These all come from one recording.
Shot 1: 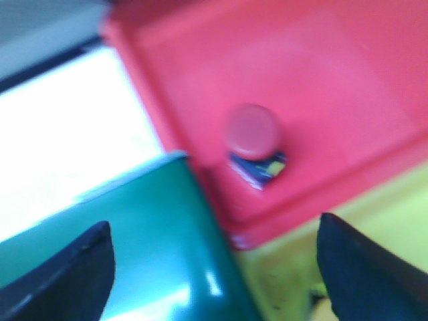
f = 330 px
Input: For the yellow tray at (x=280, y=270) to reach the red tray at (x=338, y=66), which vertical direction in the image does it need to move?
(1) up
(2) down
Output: 1
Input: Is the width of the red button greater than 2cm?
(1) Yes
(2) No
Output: 1
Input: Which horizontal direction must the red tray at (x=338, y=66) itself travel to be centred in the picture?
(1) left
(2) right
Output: 1
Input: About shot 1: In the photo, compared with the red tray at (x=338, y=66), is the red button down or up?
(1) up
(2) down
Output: 2
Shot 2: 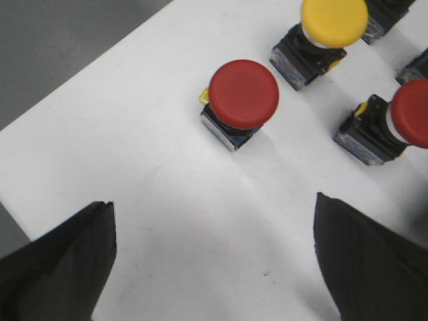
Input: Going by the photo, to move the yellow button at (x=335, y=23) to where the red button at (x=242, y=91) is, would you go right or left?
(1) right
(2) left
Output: 2
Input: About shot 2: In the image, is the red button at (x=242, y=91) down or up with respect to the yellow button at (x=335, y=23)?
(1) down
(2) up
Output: 1
